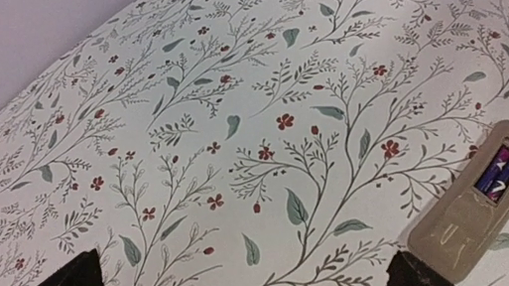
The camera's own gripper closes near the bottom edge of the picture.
(1) How far is the remote located at x=475, y=213 from the end effector fingertips? Use meters. Number only.
Solution: 0.169
